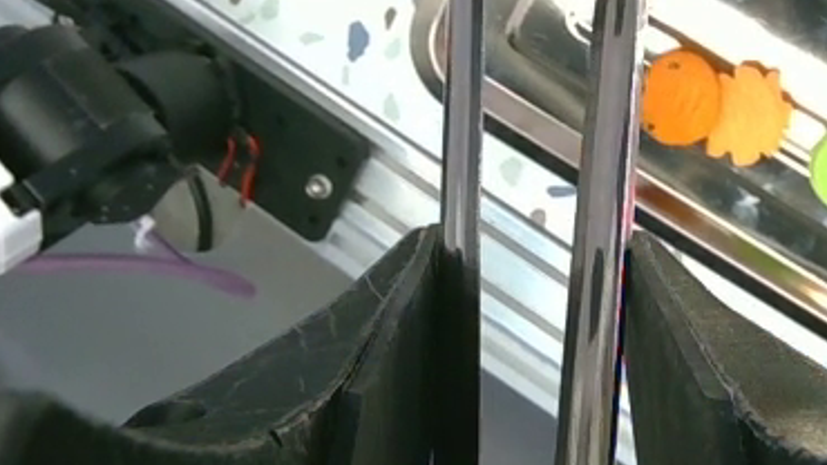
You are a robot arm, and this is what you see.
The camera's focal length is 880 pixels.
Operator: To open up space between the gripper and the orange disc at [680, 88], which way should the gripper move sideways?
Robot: left
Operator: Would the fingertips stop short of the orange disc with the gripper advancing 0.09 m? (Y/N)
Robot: Y
